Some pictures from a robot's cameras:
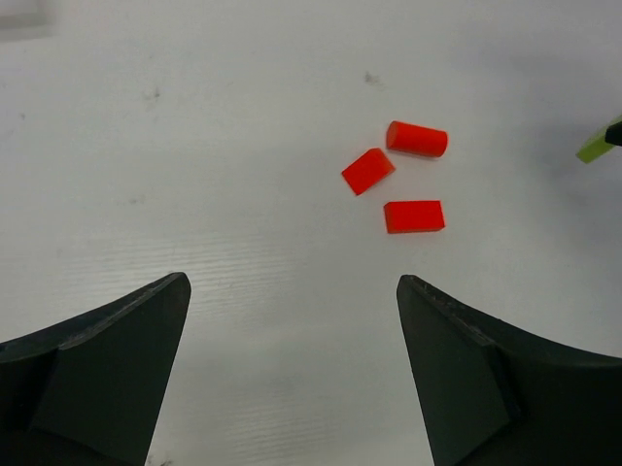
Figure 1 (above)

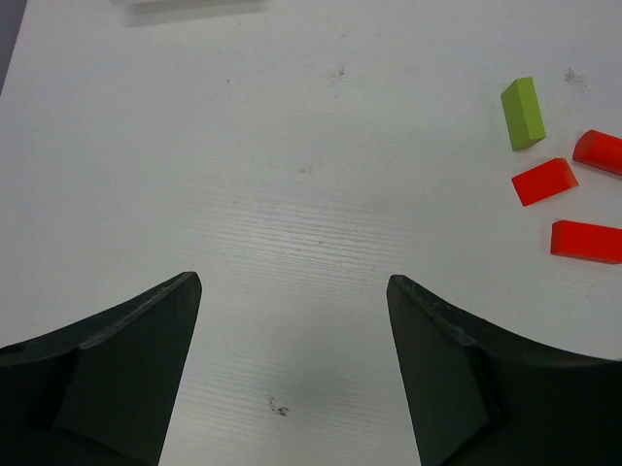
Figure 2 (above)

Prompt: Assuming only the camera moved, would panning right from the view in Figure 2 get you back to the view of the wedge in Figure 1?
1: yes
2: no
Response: 1

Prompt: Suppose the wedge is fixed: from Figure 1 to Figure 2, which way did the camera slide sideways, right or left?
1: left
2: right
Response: 1

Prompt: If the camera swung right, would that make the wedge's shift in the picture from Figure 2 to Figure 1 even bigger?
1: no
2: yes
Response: 2

